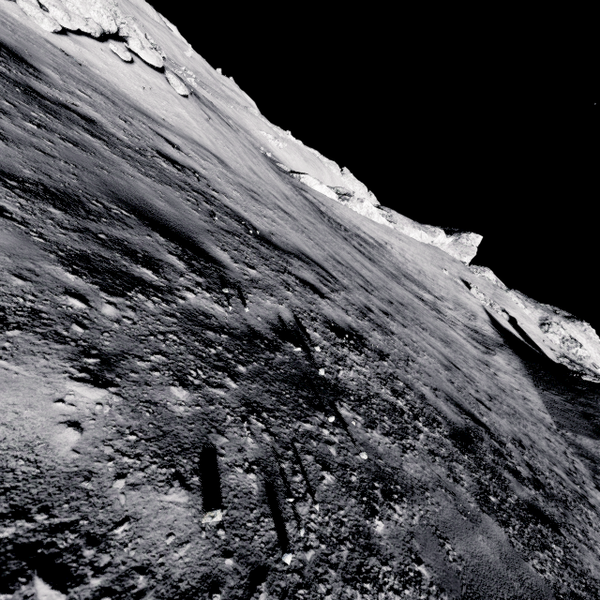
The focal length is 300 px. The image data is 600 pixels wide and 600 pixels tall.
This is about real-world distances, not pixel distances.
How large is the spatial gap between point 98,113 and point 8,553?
18.2ft

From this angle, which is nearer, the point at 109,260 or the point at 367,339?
the point at 109,260

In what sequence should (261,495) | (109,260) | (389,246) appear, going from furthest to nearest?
(389,246) > (109,260) > (261,495)

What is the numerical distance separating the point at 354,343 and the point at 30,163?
363 cm

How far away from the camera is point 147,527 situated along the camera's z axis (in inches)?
35.1

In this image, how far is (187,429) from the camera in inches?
49.4

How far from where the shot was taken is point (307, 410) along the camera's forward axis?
2.03 meters

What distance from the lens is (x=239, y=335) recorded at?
2.26 m

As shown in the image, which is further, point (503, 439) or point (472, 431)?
point (503, 439)

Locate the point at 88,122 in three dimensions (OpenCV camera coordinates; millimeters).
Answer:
(-2806, -2358, 3982)

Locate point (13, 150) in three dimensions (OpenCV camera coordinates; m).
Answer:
(-2.07, -1.08, 2.17)

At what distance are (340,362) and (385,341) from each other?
94.7 inches

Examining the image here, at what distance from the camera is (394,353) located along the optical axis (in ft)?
16.7

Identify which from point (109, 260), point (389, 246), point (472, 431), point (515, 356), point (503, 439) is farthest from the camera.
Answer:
point (389, 246)

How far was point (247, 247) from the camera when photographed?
406 centimetres

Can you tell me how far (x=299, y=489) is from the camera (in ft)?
4.58

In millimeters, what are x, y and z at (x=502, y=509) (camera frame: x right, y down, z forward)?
(1994, 2058, 2947)

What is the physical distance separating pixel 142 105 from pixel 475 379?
12.3 meters

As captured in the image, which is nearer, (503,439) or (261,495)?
(261,495)

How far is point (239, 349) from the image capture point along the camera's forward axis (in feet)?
6.84

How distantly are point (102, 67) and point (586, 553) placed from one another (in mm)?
12135

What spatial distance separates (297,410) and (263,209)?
5822mm

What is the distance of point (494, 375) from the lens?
45.0 ft
